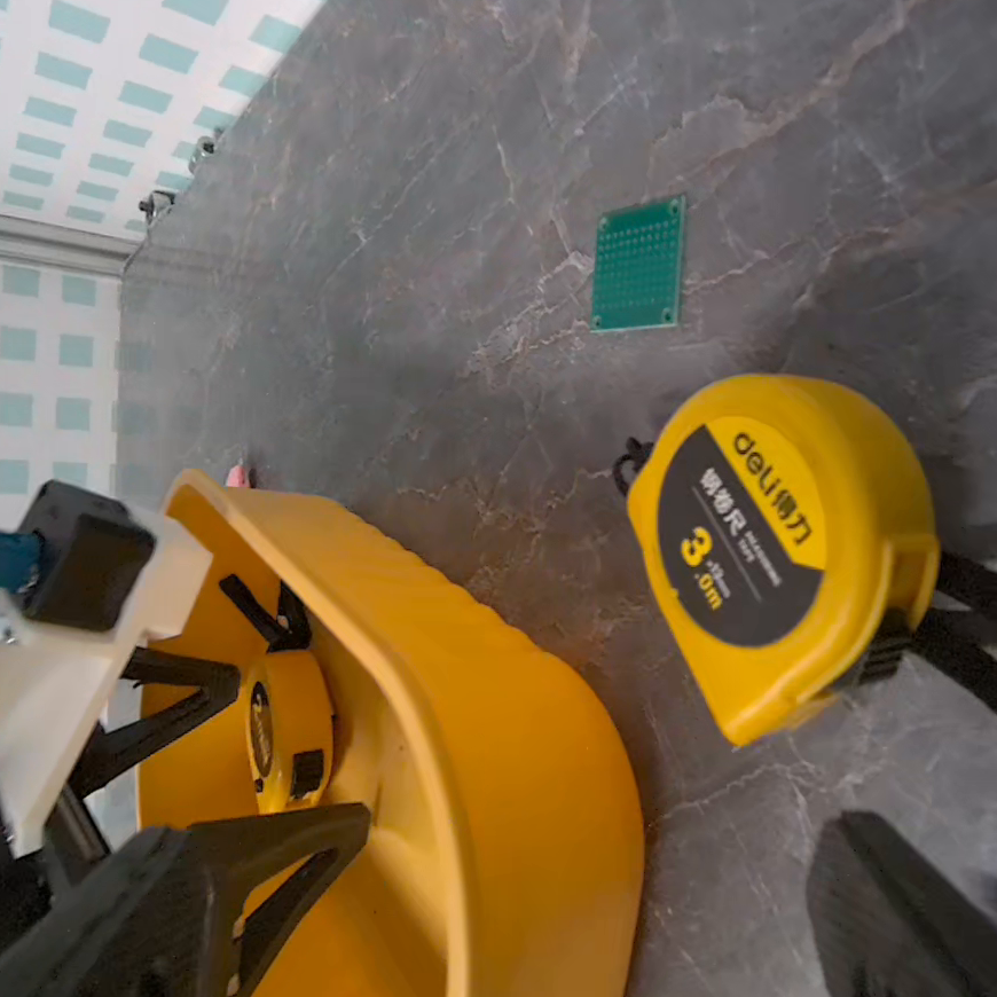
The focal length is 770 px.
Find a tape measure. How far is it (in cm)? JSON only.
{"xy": [777, 489], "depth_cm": 13.5}
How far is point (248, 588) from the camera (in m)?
0.350
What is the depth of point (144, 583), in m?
0.237
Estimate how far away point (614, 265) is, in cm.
20.8
